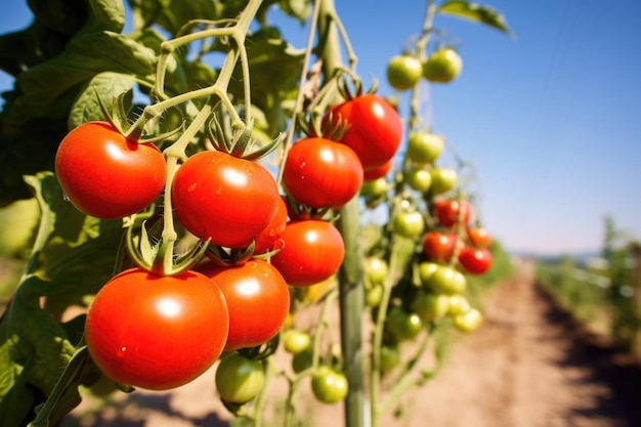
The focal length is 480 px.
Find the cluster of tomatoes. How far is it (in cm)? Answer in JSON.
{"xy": [227, 220], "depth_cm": 23.8}
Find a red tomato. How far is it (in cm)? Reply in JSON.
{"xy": [157, 328], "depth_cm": 21.1}
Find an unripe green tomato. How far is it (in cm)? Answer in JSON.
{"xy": [239, 378], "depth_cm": 35.5}
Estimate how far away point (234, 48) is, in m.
0.272
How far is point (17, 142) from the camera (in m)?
0.444
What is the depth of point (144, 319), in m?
0.210
